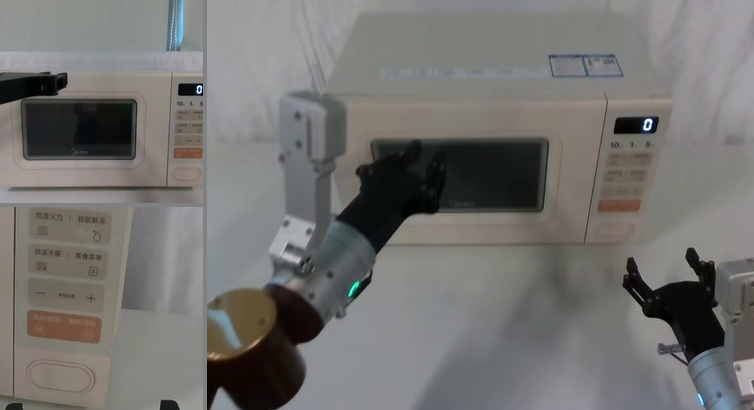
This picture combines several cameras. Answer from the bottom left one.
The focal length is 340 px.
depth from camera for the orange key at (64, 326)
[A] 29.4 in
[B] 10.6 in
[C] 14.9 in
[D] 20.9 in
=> B
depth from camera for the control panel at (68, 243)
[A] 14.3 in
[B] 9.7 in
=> B
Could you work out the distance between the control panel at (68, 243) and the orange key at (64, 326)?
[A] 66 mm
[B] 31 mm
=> A
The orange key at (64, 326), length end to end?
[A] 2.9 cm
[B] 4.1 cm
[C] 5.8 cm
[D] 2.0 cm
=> C
